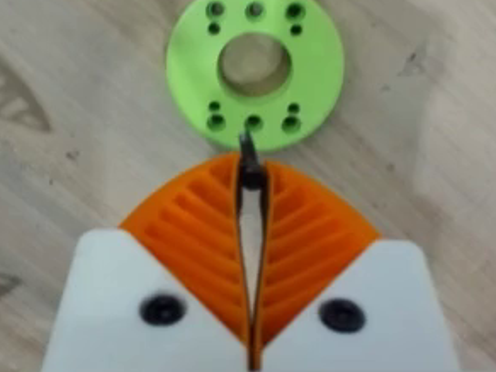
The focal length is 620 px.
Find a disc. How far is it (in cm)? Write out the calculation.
Pixel: (253, 63)
Edge pixels: (167, 64), (343, 64)
Size in the image = 343 - 167 = 176 px
Actual size: about 8.8 cm
Distance = focal length * actual size / size in the image = 620 * 8.8 / 176 = 31.0 cm
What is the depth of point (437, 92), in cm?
32.7
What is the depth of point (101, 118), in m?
0.341
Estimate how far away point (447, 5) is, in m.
0.311
